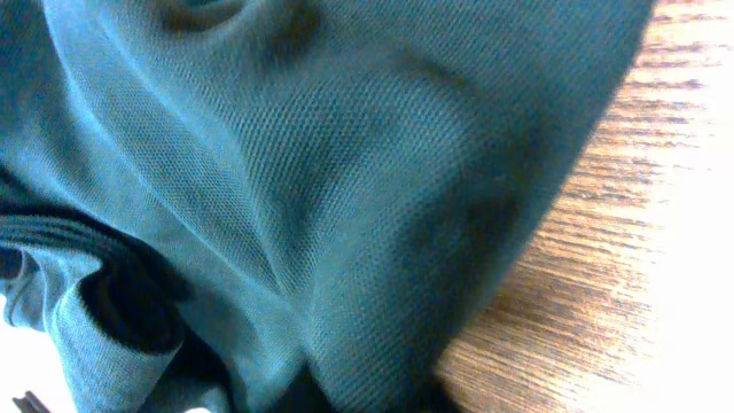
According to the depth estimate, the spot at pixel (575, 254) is 8.0 cm from the camera.
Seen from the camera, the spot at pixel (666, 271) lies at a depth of 7.2 cm.
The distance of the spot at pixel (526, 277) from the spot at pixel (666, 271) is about 2.6 cm.
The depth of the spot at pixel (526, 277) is 8.7 cm.
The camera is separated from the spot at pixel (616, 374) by 8.1 cm.
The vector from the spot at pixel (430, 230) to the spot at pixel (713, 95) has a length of 5.3 cm.
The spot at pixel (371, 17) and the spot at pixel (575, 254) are 6.8 cm apart.
